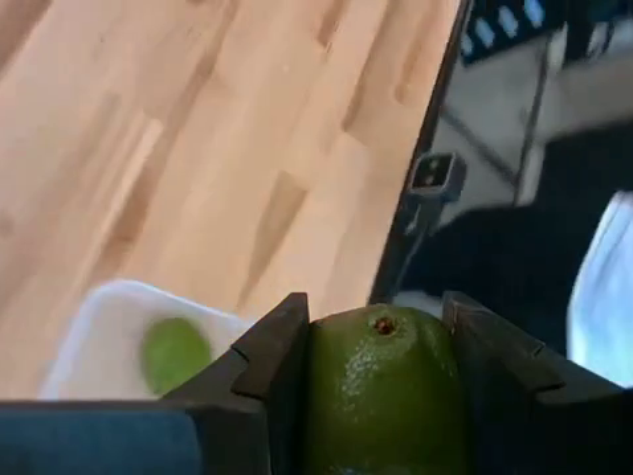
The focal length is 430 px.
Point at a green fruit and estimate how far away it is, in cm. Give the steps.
Pixel: (384, 418)
Endpoints: (307, 390), (461, 390)
Size in pixels = 461 - 307 = 154 px
Actual size ≈ 3.0 cm
Depth = focal length * actual size / size in pixels = 430 * 3.0 / 154 = 8.4 cm
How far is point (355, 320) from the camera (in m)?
0.09
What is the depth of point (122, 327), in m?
0.28
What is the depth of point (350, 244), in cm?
39.9
